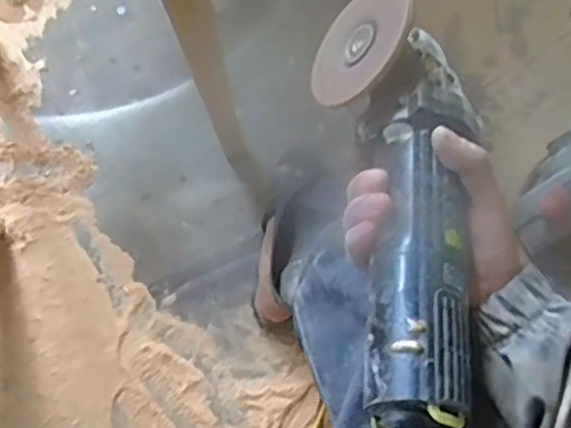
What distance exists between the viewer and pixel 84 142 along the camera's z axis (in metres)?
1.076

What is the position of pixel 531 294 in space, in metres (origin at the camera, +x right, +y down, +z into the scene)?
(0.150, 0.049, 0.430)

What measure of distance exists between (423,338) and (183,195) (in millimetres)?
717

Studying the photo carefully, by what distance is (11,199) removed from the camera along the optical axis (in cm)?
104.9

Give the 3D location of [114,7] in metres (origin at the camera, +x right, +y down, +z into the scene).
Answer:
(-0.282, -0.342, 1.148)

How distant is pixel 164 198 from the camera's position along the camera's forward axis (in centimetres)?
104.7

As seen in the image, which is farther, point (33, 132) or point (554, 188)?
point (33, 132)

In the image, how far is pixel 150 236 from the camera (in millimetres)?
1030

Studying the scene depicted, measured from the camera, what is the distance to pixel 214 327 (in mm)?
978

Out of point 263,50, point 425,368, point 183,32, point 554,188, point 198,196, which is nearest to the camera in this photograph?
point 425,368

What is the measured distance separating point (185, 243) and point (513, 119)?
52.2 cm

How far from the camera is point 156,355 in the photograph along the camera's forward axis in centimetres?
95.8

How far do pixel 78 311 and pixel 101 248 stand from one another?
0.324 ft

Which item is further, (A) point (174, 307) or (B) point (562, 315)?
(A) point (174, 307)

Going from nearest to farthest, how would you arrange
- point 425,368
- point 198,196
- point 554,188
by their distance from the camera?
point 425,368 < point 554,188 < point 198,196

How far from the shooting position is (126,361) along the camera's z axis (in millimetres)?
960

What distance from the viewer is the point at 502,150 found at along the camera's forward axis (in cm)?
106.6

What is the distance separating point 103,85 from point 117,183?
0.566 feet

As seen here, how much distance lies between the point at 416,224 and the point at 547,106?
0.764 meters

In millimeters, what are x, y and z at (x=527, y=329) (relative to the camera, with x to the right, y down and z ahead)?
(143, 68, 418)

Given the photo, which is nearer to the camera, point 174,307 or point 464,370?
point 464,370

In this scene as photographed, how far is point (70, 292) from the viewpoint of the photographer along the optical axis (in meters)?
0.992

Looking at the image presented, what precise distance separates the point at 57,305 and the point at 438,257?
722 millimetres
